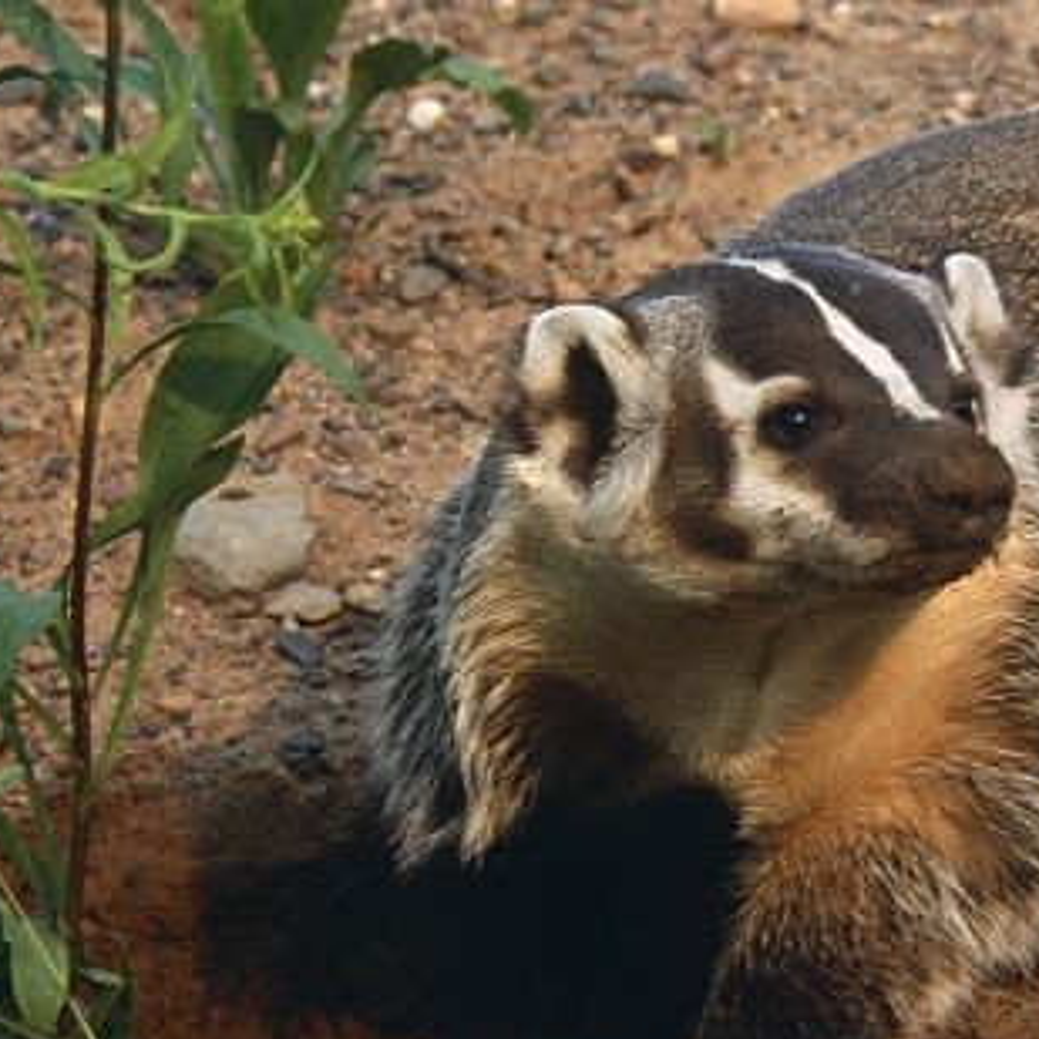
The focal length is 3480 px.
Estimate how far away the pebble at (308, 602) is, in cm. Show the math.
Opposite edges: (267, 597), (342, 607)
Real size ≈ 12.3 cm
Apparent size = √((342 - 267)² + (607 - 597)²) = 76 px
Distance from the camera = focal length · real size / apparent size = 3480 · 12.3 / 76 = 563.2 cm
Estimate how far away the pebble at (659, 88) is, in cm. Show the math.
Opposite edges: (625, 86), (694, 91)
Real size ≈ 13.4 cm
Apparent size = √((694 - 625)² + (91 - 86)²) = 69 px
Distance from the camera = focal length · real size / apparent size = 3480 · 13.4 / 69 = 675.8 cm
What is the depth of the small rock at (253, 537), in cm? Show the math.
Opposite edges: (174, 536), (316, 536)
Real size ≈ 22.8 cm
Apparent size = 316 - 174 = 142 px
Distance from the camera = focal length · real size / apparent size = 3480 · 22.8 / 142 = 558.8 cm
